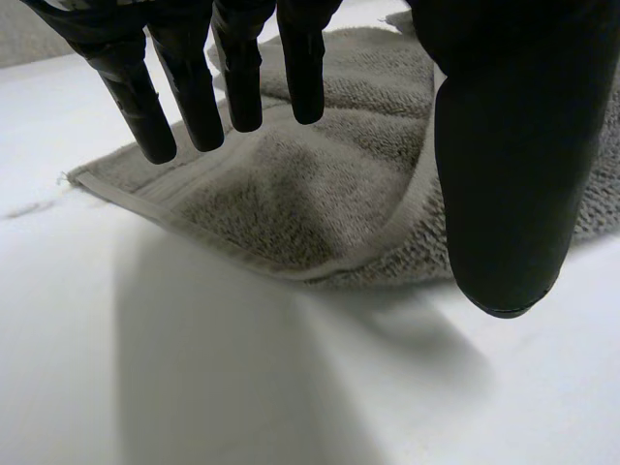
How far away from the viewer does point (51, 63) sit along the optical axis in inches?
23.74

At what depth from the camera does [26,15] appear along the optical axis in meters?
0.603

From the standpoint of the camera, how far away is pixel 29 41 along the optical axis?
61.9 centimetres

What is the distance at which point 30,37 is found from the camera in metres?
0.618
